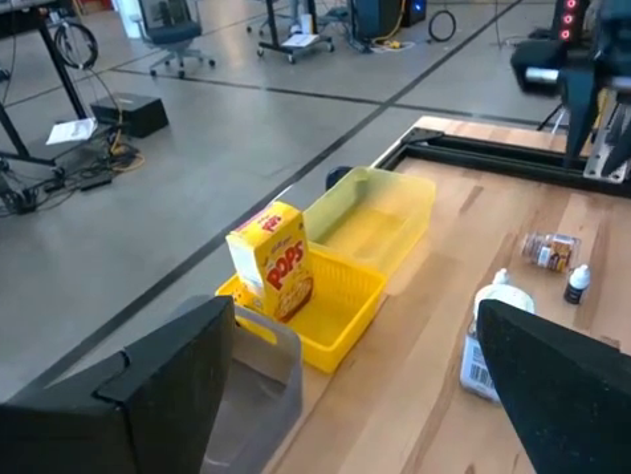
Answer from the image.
how about pixel (540, 391), is it farther than 3 centimeters from the camera
Answer: yes
how about pixel (602, 316), is it farther than 100 centimeters from the camera
Answer: no
how about pixel (471, 266), is it farther than 30 centimeters from the camera
Answer: yes
how about pixel (420, 347), is it farther than 80 centimeters from the camera
Answer: no
how about pixel (423, 31), is it farther than 200 centimeters from the camera
Answer: yes
how about pixel (458, 336), is it farther than 30 centimeters from the camera
Answer: yes
Camera distance of pixel (373, 446)?
Answer: ~36.7 centimeters
